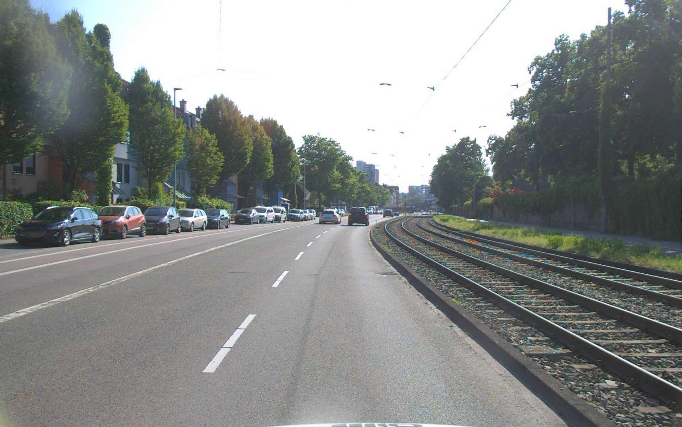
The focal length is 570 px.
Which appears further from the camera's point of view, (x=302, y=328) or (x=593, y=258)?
(x=593, y=258)

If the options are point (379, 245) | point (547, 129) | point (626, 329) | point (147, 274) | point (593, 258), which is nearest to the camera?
point (626, 329)

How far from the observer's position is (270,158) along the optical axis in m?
72.4

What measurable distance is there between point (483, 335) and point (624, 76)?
114ft

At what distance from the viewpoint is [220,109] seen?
2402 inches

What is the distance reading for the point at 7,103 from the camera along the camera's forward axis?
78.2ft

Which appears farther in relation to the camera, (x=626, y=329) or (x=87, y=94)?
(x=87, y=94)

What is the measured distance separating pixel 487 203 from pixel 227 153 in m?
35.9

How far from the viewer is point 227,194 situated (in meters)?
66.1

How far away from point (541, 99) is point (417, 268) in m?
49.2

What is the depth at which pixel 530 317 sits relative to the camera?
326 inches

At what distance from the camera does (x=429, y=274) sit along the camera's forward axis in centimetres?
1317

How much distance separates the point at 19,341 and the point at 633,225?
30.1 metres

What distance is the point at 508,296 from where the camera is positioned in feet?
34.4

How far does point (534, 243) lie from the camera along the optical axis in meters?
23.5

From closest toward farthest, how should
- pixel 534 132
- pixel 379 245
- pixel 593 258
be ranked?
pixel 593 258
pixel 379 245
pixel 534 132

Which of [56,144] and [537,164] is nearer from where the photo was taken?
[56,144]

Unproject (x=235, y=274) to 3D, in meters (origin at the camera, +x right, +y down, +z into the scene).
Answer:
(-2.53, 1.38, 13.03)

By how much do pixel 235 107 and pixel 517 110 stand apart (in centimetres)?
3303

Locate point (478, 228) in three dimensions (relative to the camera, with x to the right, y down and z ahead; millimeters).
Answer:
(8453, 1112, 36854)

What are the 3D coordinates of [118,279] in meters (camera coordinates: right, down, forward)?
(-4.69, 1.35, 11.80)

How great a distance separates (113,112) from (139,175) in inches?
733

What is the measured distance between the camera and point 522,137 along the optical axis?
58.1 meters
